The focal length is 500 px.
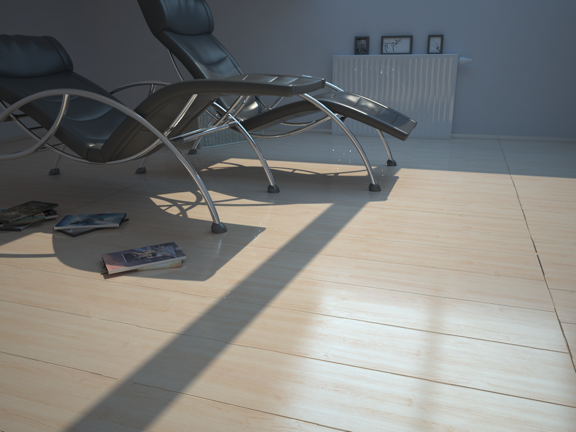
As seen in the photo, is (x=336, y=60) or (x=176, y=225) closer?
(x=176, y=225)

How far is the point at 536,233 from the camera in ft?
7.75

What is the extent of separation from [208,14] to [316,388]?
332 centimetres

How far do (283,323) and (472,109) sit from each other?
13.0ft

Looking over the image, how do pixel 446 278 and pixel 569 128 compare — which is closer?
pixel 446 278

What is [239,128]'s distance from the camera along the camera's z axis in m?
3.06

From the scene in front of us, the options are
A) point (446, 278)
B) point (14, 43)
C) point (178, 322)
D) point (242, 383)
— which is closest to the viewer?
point (242, 383)

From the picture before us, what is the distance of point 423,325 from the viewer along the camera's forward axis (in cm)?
158

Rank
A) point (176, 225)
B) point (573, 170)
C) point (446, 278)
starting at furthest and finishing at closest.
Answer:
point (573, 170) → point (176, 225) → point (446, 278)

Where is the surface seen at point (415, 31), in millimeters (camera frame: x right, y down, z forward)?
(1227, -1780, 4806)

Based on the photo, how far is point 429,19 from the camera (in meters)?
4.74

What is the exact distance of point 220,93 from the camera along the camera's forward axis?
2288 millimetres

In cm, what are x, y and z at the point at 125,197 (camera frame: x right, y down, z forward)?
(-100, -12, 305)

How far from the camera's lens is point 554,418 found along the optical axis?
1.17 meters

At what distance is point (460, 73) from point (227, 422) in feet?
14.6

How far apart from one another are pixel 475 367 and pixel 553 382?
193 millimetres

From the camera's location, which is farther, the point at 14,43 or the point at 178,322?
the point at 14,43

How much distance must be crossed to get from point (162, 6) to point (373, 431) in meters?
3.00

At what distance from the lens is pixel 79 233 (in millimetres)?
2404

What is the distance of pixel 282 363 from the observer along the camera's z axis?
139 centimetres

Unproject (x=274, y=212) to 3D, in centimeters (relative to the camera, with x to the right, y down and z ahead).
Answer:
(-7, -2, 271)

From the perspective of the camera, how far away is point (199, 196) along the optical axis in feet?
9.98

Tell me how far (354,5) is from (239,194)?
2851mm
